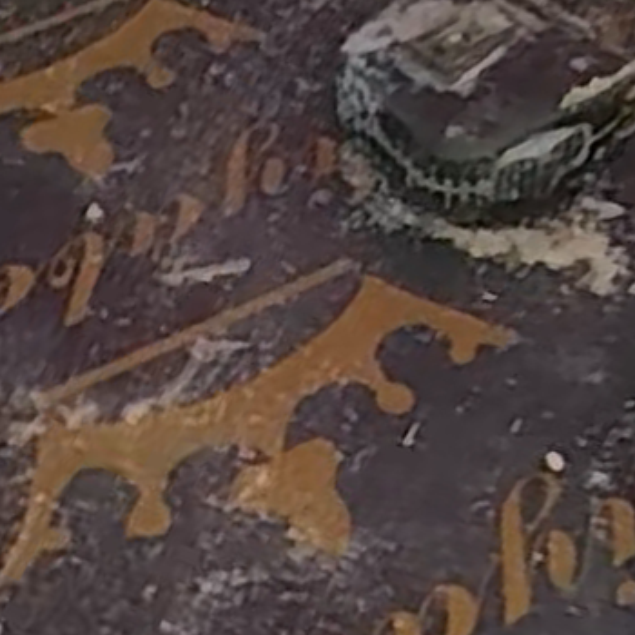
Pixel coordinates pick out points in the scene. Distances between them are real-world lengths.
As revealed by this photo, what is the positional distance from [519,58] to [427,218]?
0.064 metres

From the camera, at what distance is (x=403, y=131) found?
0.470 metres

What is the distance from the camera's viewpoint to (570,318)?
45.7 centimetres

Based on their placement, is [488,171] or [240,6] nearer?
[488,171]

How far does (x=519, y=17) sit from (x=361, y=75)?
0.200ft

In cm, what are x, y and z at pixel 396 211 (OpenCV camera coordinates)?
(2.8, -3.7, 48.8)

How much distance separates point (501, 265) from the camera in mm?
473

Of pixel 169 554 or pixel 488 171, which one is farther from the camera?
pixel 488 171

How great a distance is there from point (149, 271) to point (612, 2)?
0.737 ft

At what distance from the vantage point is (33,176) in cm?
51.0

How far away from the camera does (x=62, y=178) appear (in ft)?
1.665

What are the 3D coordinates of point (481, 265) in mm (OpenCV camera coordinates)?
(56, -18, 474)

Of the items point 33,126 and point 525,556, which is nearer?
point 525,556

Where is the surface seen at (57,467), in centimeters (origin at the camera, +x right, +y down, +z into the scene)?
(-7.9, 4.5, 42.9)

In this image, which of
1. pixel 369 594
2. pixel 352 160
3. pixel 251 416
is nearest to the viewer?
pixel 369 594

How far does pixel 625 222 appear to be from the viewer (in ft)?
1.581

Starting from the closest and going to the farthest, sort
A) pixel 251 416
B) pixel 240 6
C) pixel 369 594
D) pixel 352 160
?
pixel 369 594 < pixel 251 416 < pixel 352 160 < pixel 240 6

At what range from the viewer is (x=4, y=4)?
574mm

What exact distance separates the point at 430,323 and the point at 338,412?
4.6cm

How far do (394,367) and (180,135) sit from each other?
0.134 m

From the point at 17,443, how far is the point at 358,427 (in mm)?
105

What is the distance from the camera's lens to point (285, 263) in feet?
1.567

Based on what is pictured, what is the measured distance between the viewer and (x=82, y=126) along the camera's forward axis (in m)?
0.524
